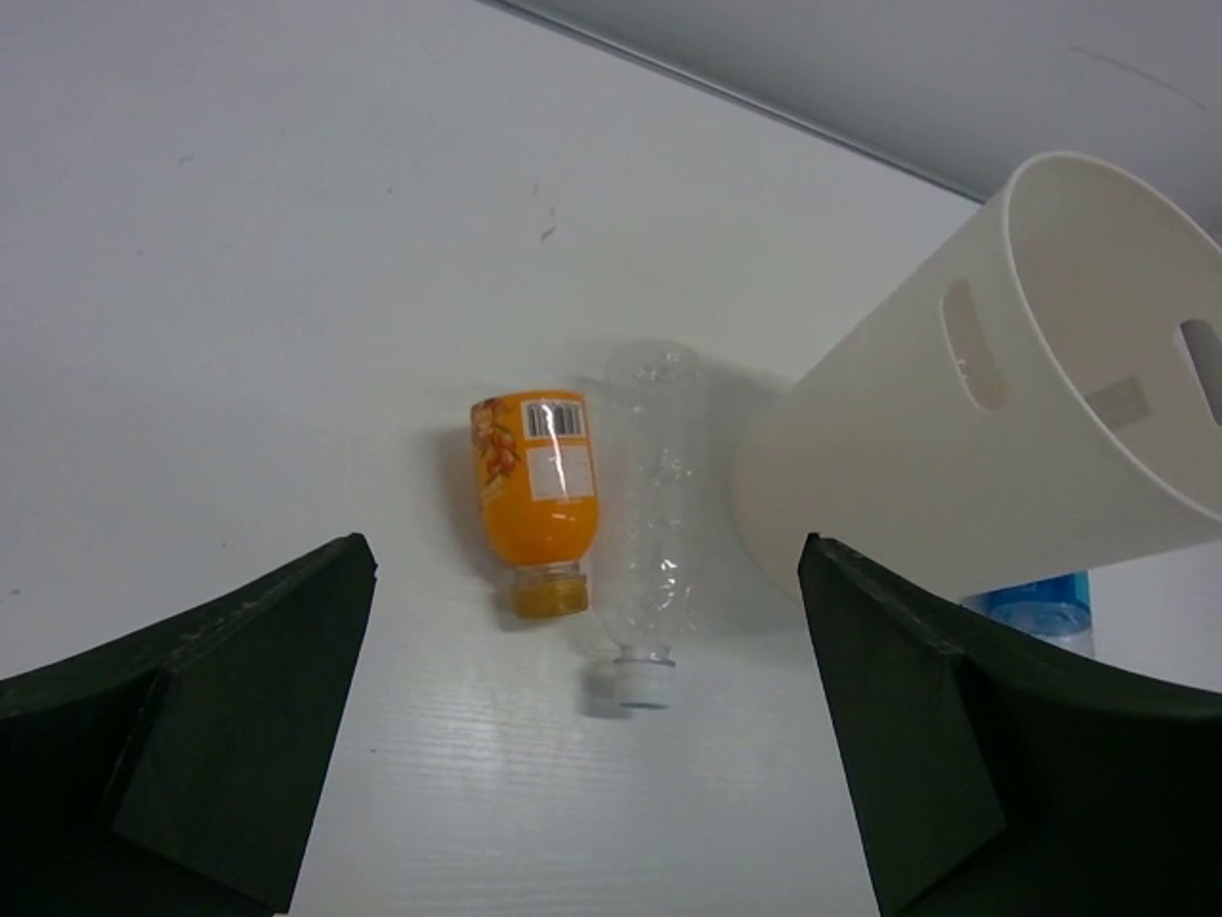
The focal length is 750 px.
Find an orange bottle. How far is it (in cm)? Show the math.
Position in the image: (527, 434)
Edges: (525, 392), (552, 616)
Span in the image = √((552 − 525)² + (616 − 392)²) = 226 px
Actual span ≈ 11.4 cm
Distance from the camera = focal length × actual span / span in the image = 750 × 11.4 / 226 = 37.8 cm
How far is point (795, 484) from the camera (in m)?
0.43
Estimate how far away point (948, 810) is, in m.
0.09
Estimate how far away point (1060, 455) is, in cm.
28.6
